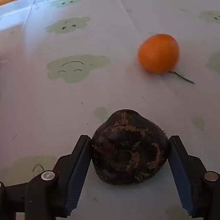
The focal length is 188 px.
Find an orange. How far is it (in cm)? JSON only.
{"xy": [158, 53], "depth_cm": 16.8}
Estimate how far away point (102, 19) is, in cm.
26.6
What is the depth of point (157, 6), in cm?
29.7
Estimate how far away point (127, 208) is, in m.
0.11
